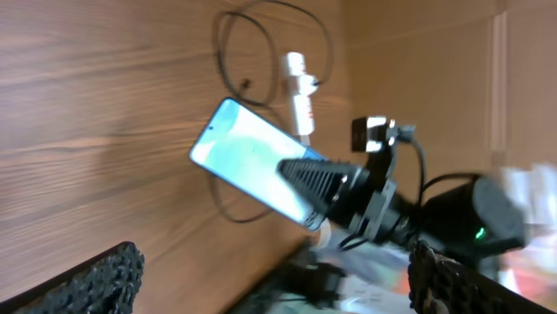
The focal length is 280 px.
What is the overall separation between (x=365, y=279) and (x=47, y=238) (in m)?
0.52

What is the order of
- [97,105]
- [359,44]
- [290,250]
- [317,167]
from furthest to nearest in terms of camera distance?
1. [359,44]
2. [290,250]
3. [97,105]
4. [317,167]

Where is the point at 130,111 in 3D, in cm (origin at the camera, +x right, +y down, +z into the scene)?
(-21.3, -6.7, 40.4)

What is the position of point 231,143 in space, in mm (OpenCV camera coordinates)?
(-48, -14, 287)

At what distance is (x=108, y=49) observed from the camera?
380 millimetres

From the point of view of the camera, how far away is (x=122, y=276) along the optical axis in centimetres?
8.4

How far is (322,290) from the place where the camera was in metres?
0.56

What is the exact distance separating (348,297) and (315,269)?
8.5 centimetres

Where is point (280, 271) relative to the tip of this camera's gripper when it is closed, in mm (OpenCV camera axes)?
(4, 230, 558)

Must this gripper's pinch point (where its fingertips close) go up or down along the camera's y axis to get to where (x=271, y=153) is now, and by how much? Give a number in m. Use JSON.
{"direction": "up", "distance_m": 0.038}

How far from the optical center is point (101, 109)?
1.226 feet

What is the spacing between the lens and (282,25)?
702 millimetres

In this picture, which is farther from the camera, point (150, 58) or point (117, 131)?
point (150, 58)

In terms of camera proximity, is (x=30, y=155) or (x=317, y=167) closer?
(x=317, y=167)

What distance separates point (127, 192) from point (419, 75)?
89.4cm

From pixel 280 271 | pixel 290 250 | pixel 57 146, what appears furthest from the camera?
pixel 290 250

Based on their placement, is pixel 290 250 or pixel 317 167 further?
pixel 290 250

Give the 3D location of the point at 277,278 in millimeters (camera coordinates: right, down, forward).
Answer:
(-5, 272, 636)

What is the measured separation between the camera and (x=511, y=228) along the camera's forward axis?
25.1cm

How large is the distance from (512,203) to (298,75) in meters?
0.52

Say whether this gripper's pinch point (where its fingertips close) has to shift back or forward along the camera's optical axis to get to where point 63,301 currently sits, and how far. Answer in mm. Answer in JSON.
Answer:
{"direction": "back", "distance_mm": 32}

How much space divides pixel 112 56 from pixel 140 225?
242 millimetres

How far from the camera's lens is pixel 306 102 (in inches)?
29.26

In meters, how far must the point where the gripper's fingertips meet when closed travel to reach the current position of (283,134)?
0.21

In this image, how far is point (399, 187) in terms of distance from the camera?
1.03 m

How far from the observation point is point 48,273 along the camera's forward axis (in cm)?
32.7

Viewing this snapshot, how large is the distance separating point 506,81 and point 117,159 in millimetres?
975
